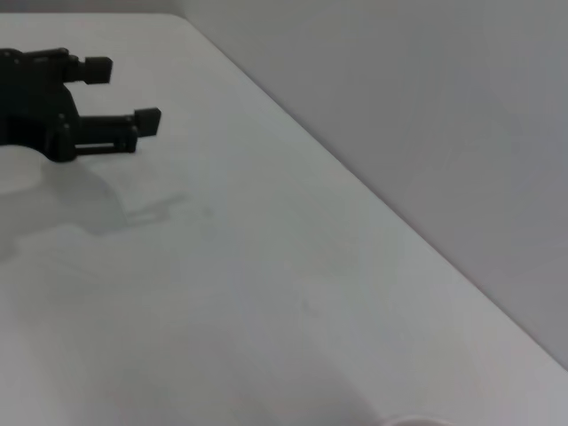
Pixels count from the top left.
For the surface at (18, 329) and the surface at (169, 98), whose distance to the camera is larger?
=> the surface at (169, 98)
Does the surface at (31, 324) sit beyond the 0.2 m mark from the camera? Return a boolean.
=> true
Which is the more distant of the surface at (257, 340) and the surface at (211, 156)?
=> the surface at (211, 156)
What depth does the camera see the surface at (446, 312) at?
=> 0.423 m
